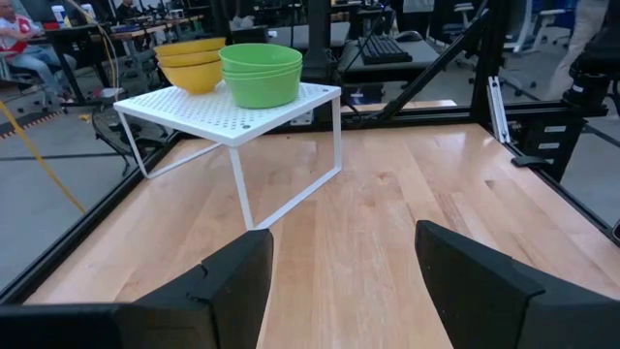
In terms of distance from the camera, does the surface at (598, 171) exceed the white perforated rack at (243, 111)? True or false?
True.

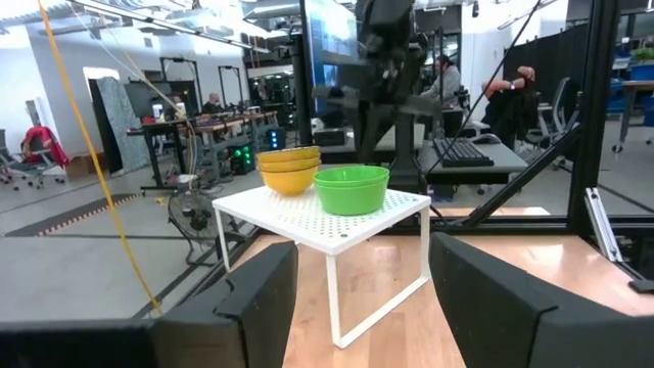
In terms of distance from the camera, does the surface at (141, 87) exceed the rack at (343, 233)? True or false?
True.

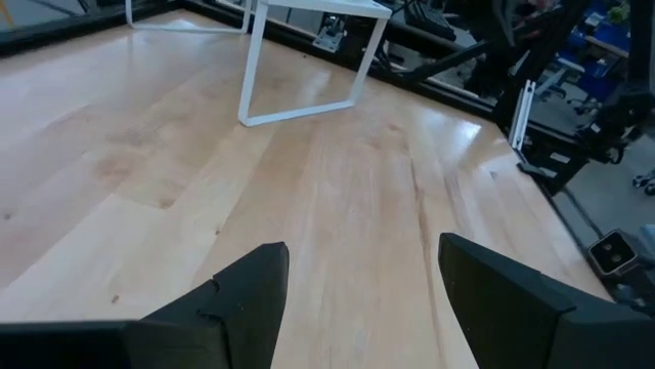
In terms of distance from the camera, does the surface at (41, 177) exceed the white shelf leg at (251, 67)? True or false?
False.

